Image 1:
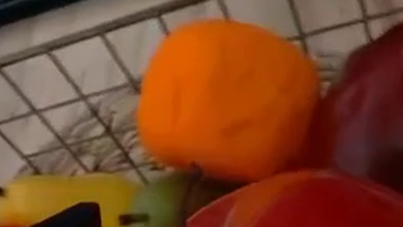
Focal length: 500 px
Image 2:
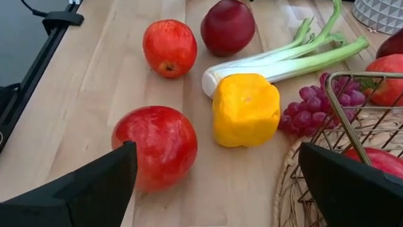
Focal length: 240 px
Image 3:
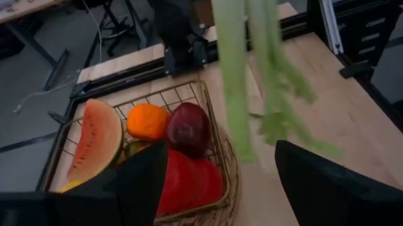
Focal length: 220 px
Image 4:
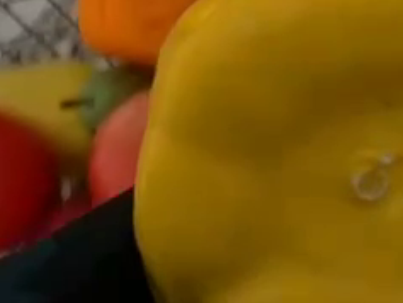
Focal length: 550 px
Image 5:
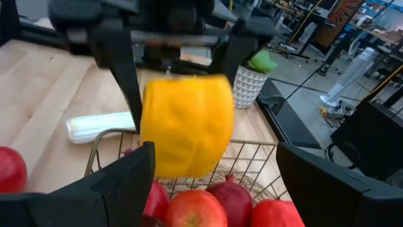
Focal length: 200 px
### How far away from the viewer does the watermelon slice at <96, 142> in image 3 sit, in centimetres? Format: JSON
{"answer_cm": 35.7}

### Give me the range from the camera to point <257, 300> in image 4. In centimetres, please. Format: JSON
{"answer_cm": 7.8}

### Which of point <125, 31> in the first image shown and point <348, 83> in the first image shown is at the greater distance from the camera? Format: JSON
{"answer": "point <125, 31> in the first image shown"}

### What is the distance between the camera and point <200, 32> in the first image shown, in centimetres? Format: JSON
{"answer_cm": 18.5}

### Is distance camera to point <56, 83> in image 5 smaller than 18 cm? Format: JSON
{"answer": false}

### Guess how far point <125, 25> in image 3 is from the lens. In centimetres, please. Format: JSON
{"answer_cm": 273.8}

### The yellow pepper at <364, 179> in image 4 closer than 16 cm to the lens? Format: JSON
{"answer": true}

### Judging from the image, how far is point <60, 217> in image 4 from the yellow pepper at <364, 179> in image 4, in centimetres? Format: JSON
{"answer_cm": 24.5}

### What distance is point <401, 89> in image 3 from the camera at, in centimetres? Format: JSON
{"answer_cm": 123.2}

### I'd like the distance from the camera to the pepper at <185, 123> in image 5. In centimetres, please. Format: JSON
{"answer_cm": 13.0}

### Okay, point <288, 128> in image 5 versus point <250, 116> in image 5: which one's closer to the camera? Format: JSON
{"answer": "point <250, 116> in image 5"}

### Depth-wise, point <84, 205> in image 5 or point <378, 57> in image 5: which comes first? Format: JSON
{"answer": "point <84, 205> in image 5"}

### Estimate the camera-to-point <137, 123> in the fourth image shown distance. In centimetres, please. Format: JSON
{"answer_cm": 25.1}

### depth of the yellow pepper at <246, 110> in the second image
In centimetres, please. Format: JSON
{"answer_cm": 23.3}

